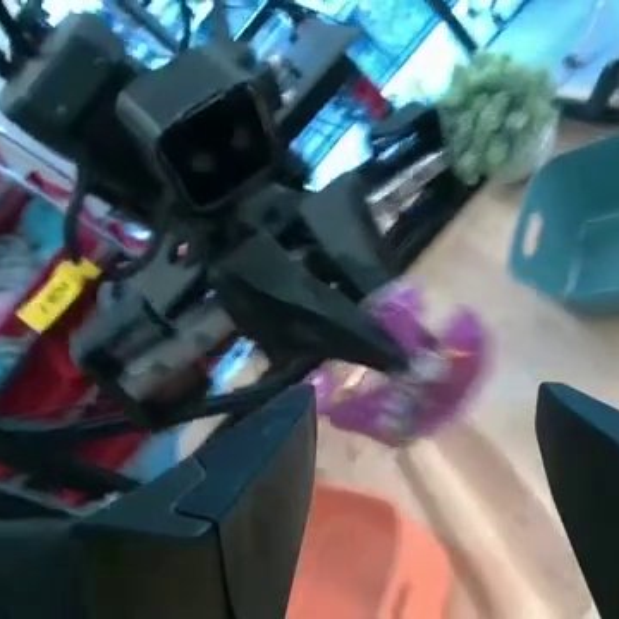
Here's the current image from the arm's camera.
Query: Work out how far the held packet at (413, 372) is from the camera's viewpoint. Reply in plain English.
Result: The camera is 189 mm from the held packet at (413, 372).
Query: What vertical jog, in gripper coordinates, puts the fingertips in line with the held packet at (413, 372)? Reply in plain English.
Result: In the gripper frame, the vertical correction needed to align with the held packet at (413, 372) is 30 mm down.
